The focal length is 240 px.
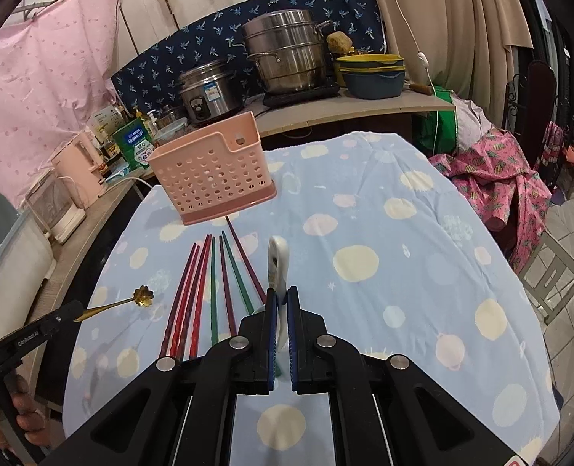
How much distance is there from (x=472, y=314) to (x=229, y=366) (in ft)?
0.820

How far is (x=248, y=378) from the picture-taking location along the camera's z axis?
64 mm

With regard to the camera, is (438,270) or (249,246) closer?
(438,270)

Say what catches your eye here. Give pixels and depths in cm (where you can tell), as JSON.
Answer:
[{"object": "blue spotted cloth", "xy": [395, 248], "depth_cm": 27.1}, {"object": "small gold flower-shaped spoon", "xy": [143, 296]}, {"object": "white ceramic soup spoon", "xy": [278, 261]}, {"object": "pink perforated utensil holder", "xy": [214, 169], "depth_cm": 35.5}]

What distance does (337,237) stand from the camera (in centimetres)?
30.7

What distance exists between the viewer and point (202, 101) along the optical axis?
797 millimetres

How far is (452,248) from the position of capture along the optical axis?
0.805 ft

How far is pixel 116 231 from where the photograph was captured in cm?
67.0

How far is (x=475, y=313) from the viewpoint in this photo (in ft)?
0.598

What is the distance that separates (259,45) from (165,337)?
0.865 metres

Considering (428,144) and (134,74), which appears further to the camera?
(134,74)

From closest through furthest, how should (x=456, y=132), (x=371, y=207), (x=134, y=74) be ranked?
1. (x=371, y=207)
2. (x=456, y=132)
3. (x=134, y=74)

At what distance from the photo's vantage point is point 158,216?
0.464 metres

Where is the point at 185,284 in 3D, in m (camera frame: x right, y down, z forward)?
(-0.144, 0.073, 0.309)

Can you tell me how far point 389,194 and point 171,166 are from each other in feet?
1.154

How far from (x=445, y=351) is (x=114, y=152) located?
1.271 metres

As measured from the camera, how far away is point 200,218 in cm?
41.5

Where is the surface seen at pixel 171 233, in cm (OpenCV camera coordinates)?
(-21.8, -0.1, 40.8)
